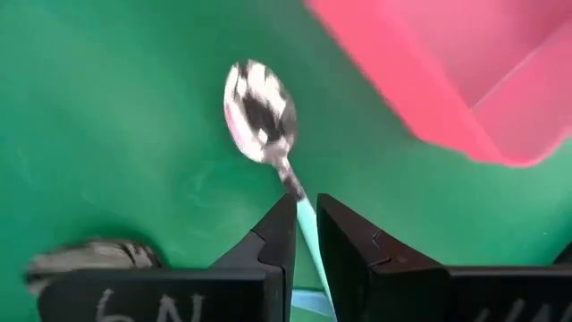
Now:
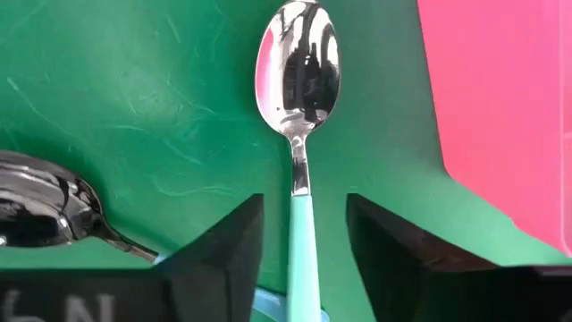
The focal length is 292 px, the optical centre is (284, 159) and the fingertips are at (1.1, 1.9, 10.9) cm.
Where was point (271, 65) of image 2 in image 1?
[234, 116]
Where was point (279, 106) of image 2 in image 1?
[254, 143]
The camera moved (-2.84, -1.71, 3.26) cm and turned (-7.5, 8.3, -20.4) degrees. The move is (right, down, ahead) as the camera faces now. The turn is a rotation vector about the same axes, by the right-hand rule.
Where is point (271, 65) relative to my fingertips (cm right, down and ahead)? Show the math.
Same point in image 1: (234, 116)
Lens distortion: small
Corrected for the turn = (234, 116) rotated by (7.5, -8.3, 20.4) degrees = (214, 51)
Disparity in x = 214 - 271 = -57 px
Pixels from centre = 214 - 284 = -70 px
Depth = (focal length * move right - pixels from centre * move ahead) / disparity = (292 * (-2.84) - (-70) * 3.26) / (-57) = (-829.28 - (-228.2)) / (-57) = -601.08 / (-57) = 10.5 cm
Right of the camera = (x - centre x) * depth / focal length = (271 - 284) * 10.5 / 292 = -0.5 cm
Down from the camera = (y - centre y) * depth / focal length = (65 - 159) * 10.5 / 292 = -3.4 cm
From the fingertips = (right, down, depth) - fingertips = (-0.5, -3.4, 10.5) - (1.1, 1.9, 10.9) = (-1.6, -5.3, -0.4) cm
If I closed now, would that point be between the fingertips? no
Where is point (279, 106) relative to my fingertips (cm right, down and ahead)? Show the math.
Same point in image 1: (254, 143)
Lens distortion: small
Corrected for the turn = (254, 143) rotated by (7.5, -8.3, 20.4) degrees = (225, 86)
Disparity in x = 225 - 279 = -54 px
Pixels from centre = 225 - 284 = -59 px
Depth = (focal length * move right - pixels from centre * move ahead) / disparity = (292 * (-2.84) - (-59) * 3.26) / (-54) = (-829.28 - (-192.34)) / (-54) = -636.94 / (-54) = 11.8 cm
Right of the camera = (x - centre x) * depth / focal length = (279 - 284) * 11.8 / 292 = -0.2 cm
Down from the camera = (y - centre y) * depth / focal length = (106 - 159) * 11.8 / 292 = -2.1 cm
From the fingertips = (right, down, depth) - fingertips = (-0.2, -2.1, 11.8) - (1.1, 1.9, 10.9) = (-1.3, -4.0, 0.9) cm
If I closed now, would that point be between the fingertips? no
